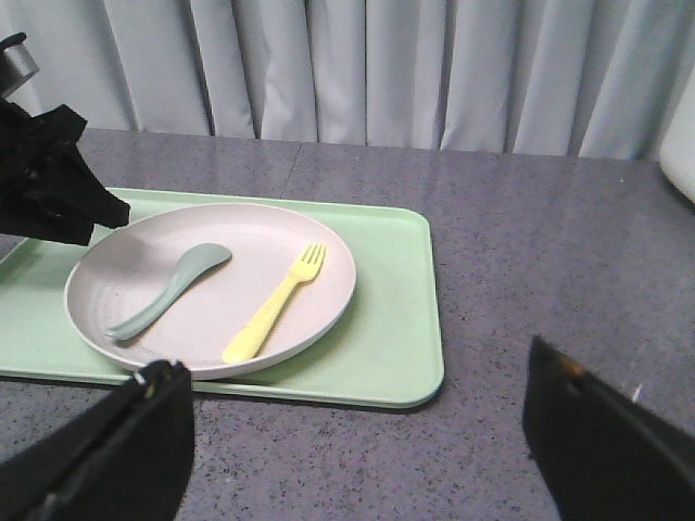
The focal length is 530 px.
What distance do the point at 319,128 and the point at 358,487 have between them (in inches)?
21.61

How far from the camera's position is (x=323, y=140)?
77.3 cm

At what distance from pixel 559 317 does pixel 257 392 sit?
25.9 centimetres

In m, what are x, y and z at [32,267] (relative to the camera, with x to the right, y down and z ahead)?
(-0.279, 0.018, 0.483)

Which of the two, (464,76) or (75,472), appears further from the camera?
(464,76)

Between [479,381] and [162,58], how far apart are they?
580mm

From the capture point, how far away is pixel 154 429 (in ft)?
0.319

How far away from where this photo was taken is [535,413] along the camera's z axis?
0.109m

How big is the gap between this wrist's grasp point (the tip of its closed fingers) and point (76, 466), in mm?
58

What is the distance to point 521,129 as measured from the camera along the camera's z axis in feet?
2.423

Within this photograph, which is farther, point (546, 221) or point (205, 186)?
point (205, 186)

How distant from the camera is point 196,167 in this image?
677mm

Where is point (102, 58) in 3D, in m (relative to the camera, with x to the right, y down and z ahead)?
(-0.323, -0.254, 0.721)

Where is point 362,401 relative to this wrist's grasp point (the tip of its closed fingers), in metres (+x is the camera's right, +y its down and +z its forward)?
(0.009, 0.071, 0.244)

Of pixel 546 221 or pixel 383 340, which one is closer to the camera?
pixel 383 340

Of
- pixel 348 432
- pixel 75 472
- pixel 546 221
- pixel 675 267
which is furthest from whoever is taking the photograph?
pixel 546 221

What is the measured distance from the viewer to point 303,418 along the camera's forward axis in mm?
356

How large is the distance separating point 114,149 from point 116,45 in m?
0.134

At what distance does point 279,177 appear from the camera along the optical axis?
0.662 m

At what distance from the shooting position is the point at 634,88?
687 mm

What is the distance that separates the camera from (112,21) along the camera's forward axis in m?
0.683

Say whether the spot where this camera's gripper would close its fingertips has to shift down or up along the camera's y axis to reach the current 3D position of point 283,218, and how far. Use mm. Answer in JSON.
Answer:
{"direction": "up", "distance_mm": 61}

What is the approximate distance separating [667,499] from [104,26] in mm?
788

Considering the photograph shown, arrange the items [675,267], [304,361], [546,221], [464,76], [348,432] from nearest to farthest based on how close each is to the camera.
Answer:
[348,432] → [304,361] → [675,267] → [546,221] → [464,76]

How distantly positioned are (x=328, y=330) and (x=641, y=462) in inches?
14.12

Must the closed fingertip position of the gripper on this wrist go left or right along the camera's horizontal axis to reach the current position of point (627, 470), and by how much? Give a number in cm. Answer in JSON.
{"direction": "right", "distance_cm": 3.7}

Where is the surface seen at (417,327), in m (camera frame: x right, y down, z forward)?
(0.059, 0.064, 0.430)
